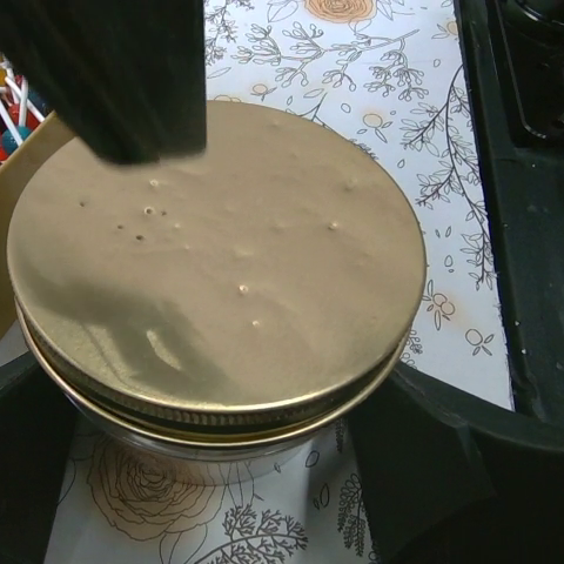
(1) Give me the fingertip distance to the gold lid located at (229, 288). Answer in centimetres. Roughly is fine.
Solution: approximately 7 centimetres
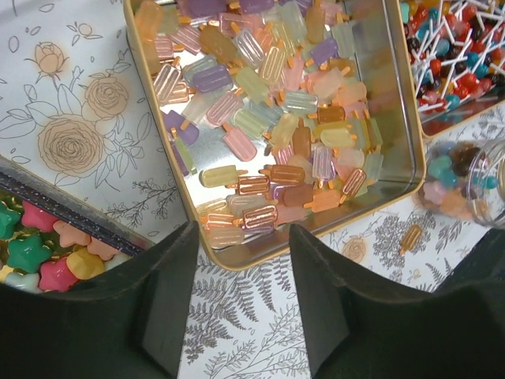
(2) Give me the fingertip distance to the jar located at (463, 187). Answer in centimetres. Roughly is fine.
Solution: approximately 24 centimetres
